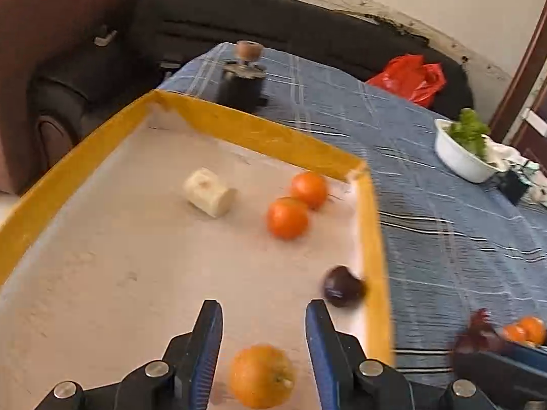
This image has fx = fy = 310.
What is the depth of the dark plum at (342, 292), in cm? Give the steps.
Real size ≈ 2.6 cm
Opposite edges: (335, 307), (352, 273)
Size in pixels = √((352 - 335)² + (307 - 273)²) = 38 px
Depth = focal length × real size / size in pixels = 310 × 2.6 / 38 = 21.2 cm
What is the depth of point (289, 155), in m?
0.311
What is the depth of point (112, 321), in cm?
16.3
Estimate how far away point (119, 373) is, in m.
0.144
